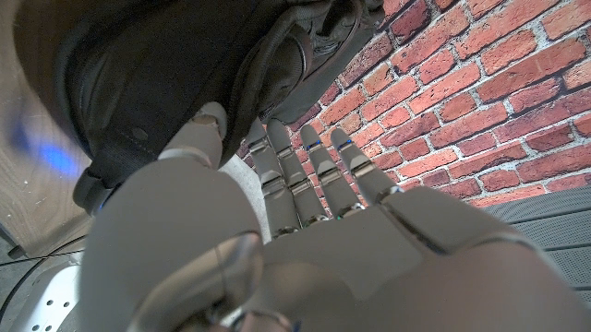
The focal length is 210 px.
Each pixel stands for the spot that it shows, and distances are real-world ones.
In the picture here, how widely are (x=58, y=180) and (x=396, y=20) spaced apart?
31.10 inches

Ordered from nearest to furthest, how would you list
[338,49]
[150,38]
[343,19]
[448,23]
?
[150,38], [343,19], [338,49], [448,23]

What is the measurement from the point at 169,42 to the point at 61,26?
0.082 metres

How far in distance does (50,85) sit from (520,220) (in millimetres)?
1942

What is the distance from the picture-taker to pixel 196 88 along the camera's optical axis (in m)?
0.156

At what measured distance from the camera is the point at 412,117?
68.7 centimetres

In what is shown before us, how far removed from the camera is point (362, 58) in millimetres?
645

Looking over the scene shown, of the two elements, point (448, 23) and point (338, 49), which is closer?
point (338, 49)

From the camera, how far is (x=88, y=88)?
5.64 inches

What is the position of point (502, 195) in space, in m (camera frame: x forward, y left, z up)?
(0.667, -0.687, -0.075)

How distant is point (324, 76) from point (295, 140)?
1.774 ft

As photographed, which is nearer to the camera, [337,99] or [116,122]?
[116,122]

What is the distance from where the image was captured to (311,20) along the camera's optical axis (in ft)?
0.597

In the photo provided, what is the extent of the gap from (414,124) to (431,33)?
0.246m

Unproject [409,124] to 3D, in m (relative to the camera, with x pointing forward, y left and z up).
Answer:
(0.704, -0.406, 0.145)

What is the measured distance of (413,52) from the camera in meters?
0.582

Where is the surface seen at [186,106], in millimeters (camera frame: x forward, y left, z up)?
(161, 81, 46)

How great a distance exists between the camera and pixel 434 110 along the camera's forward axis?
0.649 metres

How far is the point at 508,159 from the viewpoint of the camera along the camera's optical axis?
0.630m

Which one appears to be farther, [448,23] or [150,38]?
[448,23]

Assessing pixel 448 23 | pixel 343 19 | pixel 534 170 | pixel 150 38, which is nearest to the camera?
pixel 150 38

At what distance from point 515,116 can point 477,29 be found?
253 mm

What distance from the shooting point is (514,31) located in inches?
19.14
